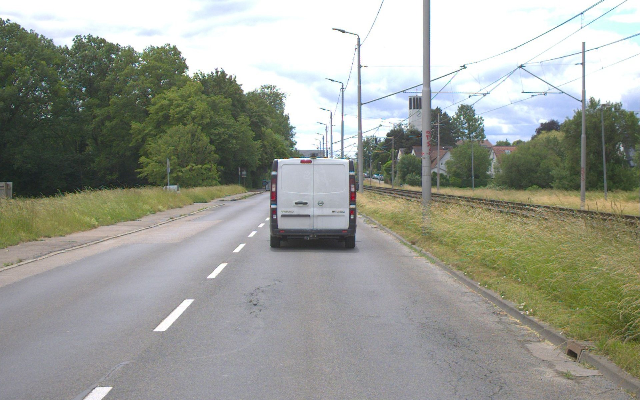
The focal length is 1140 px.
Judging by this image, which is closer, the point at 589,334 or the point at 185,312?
the point at 589,334

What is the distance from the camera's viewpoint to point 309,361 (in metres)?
9.61

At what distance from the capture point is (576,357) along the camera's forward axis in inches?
389

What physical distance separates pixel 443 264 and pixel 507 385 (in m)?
11.8

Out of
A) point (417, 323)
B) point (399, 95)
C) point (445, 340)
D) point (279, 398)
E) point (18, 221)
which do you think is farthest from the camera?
point (399, 95)

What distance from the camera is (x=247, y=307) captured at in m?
13.5

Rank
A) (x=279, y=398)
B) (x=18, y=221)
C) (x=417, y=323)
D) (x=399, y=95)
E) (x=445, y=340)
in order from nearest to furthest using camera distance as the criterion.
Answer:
(x=279, y=398) → (x=445, y=340) → (x=417, y=323) → (x=18, y=221) → (x=399, y=95)

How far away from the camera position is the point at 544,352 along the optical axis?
10.4m

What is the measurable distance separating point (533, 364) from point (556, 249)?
3.33m

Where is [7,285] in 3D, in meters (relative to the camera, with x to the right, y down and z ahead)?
(-4.62, 1.33, 17.03)

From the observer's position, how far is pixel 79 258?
22920mm

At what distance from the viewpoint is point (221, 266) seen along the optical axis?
1987cm

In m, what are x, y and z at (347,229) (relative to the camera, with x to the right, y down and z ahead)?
(0.60, 0.68, 23.33)

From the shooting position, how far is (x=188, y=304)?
542 inches

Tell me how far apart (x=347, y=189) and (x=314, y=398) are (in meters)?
15.4

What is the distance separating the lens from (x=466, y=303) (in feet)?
46.5

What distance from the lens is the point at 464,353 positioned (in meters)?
10.3

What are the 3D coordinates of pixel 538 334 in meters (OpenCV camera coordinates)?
(2.24, 1.40, 11.60)

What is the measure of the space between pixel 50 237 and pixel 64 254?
6087 mm

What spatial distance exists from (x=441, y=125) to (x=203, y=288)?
1201 centimetres

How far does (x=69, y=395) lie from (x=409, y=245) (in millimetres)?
18717

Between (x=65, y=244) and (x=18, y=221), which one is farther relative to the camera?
(x=18, y=221)

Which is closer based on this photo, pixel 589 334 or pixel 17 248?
pixel 589 334
